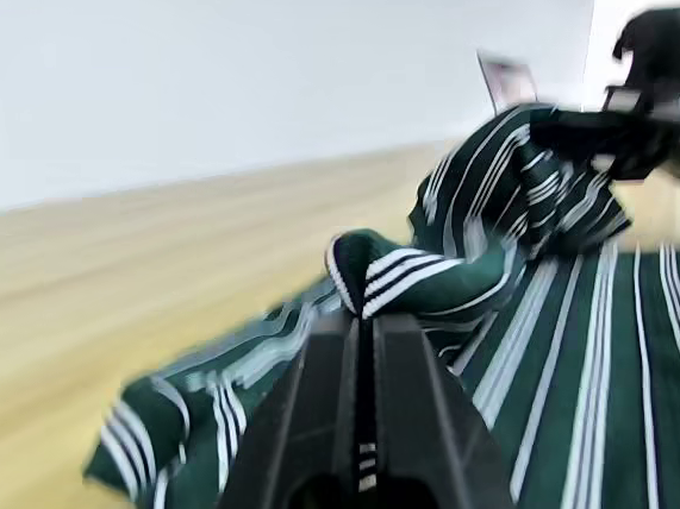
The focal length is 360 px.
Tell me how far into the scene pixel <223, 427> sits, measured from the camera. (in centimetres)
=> Approx. 13.8 cm
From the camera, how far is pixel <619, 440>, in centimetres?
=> Approx. 14.8 cm
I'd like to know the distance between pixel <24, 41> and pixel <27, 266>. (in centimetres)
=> Approx. 37.1 cm
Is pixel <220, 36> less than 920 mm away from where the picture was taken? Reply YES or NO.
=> YES
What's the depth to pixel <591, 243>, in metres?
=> Approx. 0.304 m
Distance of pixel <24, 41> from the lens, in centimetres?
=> Approx. 51.9 cm
